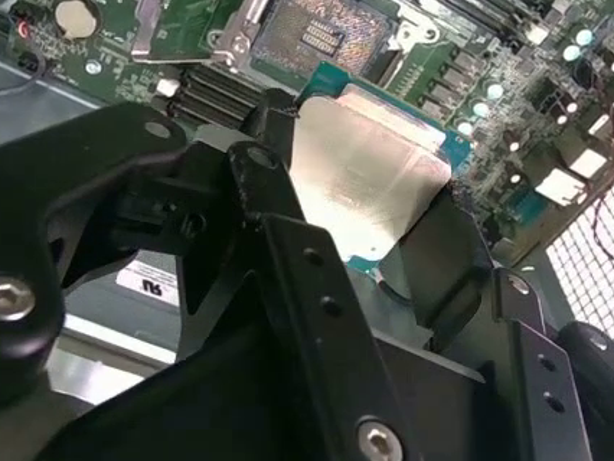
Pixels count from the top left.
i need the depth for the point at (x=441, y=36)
28.3 centimetres
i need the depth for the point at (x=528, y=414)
7.9 centimetres
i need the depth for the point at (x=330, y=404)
6.4 centimetres
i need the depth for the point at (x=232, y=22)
27.8 centimetres
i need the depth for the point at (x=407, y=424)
6.7 centimetres
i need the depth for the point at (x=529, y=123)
31.1 centimetres
